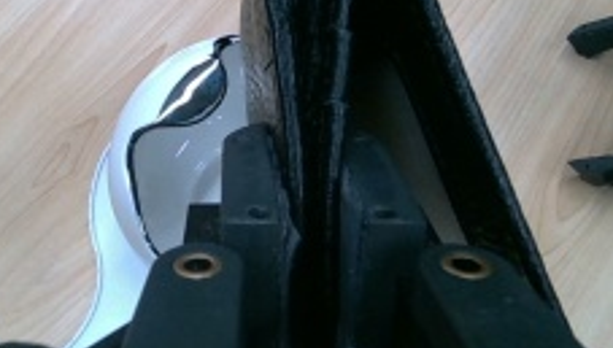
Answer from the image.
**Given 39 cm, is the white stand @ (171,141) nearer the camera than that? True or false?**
True.

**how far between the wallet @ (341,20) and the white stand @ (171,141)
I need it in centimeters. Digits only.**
18

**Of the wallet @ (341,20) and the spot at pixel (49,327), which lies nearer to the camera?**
wallet @ (341,20)

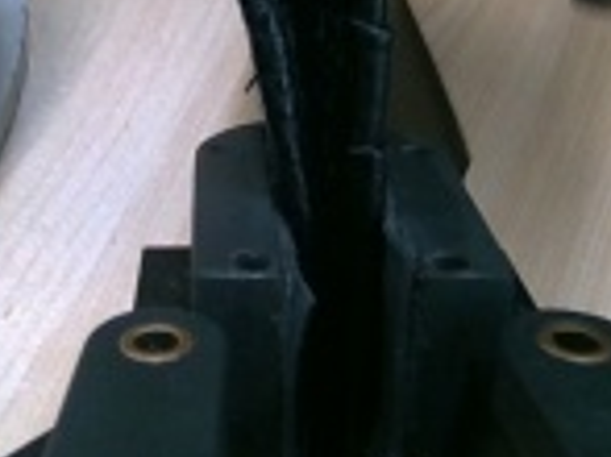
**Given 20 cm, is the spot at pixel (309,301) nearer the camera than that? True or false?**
True.

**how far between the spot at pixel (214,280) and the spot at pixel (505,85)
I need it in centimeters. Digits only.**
22

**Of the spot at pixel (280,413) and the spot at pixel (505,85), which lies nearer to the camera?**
spot at pixel (280,413)

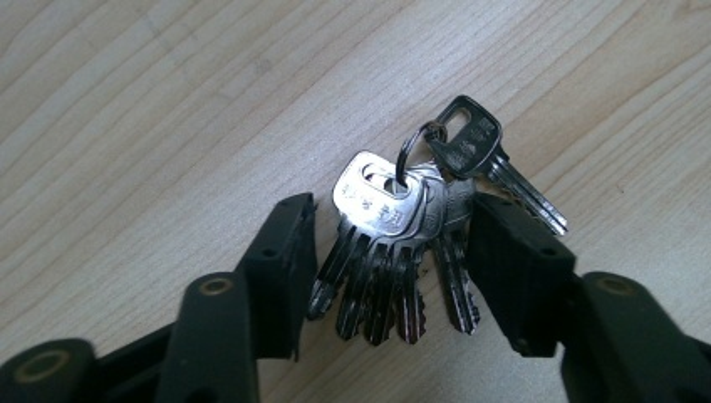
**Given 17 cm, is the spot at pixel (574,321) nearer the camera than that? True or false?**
True.

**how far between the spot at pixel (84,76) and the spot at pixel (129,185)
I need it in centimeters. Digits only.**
4

